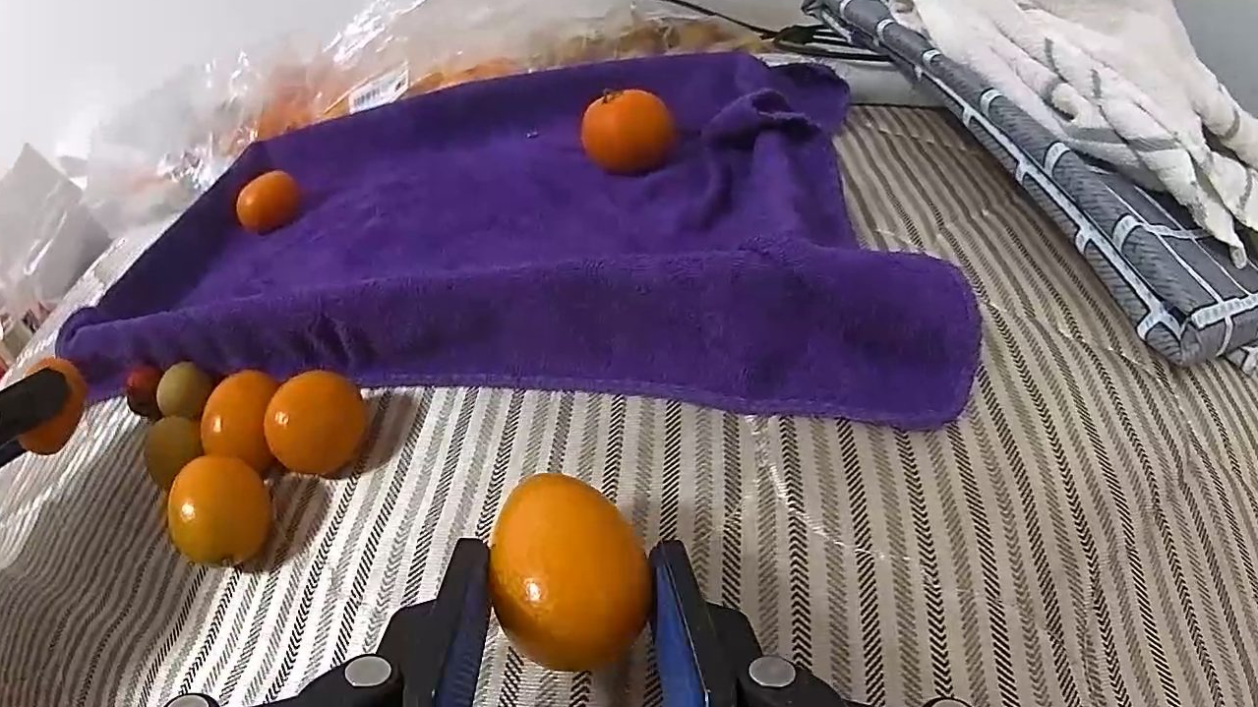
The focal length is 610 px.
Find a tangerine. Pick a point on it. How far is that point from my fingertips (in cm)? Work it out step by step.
Where the fingertips would meet: pixel (575, 570), depth ≈ 12.9 cm
Tangerine: pixel (570, 572), depth ≈ 10.3 cm
Ahead = object depth - fingertip depth = 10.3 - 12.9 = -2.6 cm
Right of the fingertips ≈ -0.1 cm
Down from the fingertips ≈ -0.7 cm
Total distance = sqrt(ahead^2 + right^2 + down^2) = sqrt((-2.6)^2 + (-0.1)^2 + (-0.7)^2) = 2.7 cm
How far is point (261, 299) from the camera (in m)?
0.191
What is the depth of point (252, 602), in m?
0.152
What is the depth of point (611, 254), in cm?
21.6
